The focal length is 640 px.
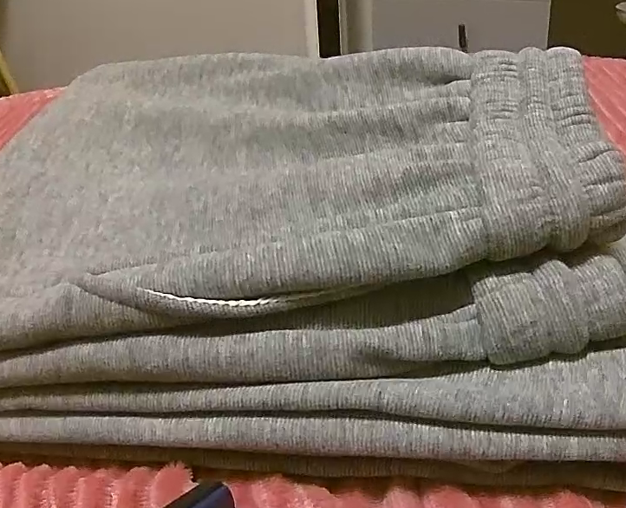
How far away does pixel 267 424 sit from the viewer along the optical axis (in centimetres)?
19.3

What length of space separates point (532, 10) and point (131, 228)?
4.435 ft

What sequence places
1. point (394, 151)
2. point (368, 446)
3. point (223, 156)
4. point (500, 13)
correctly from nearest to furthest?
point (368, 446) → point (394, 151) → point (223, 156) → point (500, 13)

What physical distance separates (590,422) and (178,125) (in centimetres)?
25.1

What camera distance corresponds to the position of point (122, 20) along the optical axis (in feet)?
6.264

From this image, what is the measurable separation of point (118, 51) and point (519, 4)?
1247 millimetres

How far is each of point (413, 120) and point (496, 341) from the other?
119mm

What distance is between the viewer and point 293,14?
1874 millimetres

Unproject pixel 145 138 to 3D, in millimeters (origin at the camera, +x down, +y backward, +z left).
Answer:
(-62, -334, 90)

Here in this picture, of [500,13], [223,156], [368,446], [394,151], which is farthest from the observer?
[500,13]

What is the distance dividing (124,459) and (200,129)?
0.576 feet

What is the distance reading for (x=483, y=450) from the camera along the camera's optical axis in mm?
178

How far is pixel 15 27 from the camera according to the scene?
75.68 inches

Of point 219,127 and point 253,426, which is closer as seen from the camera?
point 253,426

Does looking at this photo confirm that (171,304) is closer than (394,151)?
Yes

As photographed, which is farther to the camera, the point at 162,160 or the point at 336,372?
the point at 162,160

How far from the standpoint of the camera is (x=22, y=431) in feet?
0.692

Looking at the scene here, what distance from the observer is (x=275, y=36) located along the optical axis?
6.268ft

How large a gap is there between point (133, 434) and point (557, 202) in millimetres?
155

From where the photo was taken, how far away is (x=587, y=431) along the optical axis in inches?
6.73

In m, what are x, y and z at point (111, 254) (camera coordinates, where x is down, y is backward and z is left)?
(-0.001, -0.257, 0.083)

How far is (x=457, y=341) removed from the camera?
19.6 centimetres

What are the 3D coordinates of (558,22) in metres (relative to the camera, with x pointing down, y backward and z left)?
(-0.580, -1.425, -0.570)
